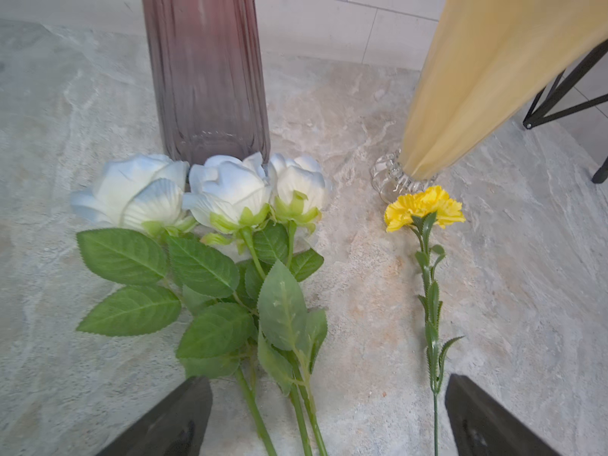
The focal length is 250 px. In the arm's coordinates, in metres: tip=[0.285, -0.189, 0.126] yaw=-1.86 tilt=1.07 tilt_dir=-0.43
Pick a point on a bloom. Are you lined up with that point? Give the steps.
Bloom: pixel (417, 205)
Going straight down, the gripper lands at: (294, 400)
Gap right in the picture ≈ 0.101 m
Gap up in the picture ≈ 0.149 m
Picture right, in the arm's axes = (cos(yaw), sin(yaw)) = (cos(-1.86), sin(-1.86)) = (-0.285, -0.958)
Picture up, in the arm's axes = (-sin(yaw), cos(yaw)) = (0.958, -0.285)
Move = gap right × picture right + gap up × picture up = 0.101 × (-0.285, -0.958) + 0.149 × (0.958, -0.285) = (0.114, -0.139) m
Target = tip + move = (0.285, -0.189) + (0.114, -0.139) = (0.399, -0.328) m
Distance to move = √(0.114² + (-0.139)²) = 0.180 m
Lined up (within 0.02 m)? 0.180 ≥ 0.02, so no
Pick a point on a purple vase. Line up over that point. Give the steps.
Purple vase: pixel (201, 34)
Going straight down, the gripper lands at: (294, 400)
Gap right in the picture ≈ -0.091 m
Gap up in the picture ≈ 0.186 m
Picture right, in the arm's axes = (cos(yaw), sin(yaw)) = (cos(-1.86), sin(-1.86)) = (-0.285, -0.958)
Picture up, in the arm's axes = (-sin(yaw), cos(yaw)) = (0.958, -0.285)
Move = gap right × picture right + gap up × picture up = -0.091 × (-0.285, -0.958) + 0.186 × (0.958, -0.285) = (0.204, 0.034) m
Target = tip + move = (0.285, -0.189) + (0.204, 0.034) = (0.489, -0.155) m
Distance to move = √(0.204² + 0.034²) = 0.207 m
Lined up to begin with (within 0.02 m)? 0.207 ≥ 0.02, so no
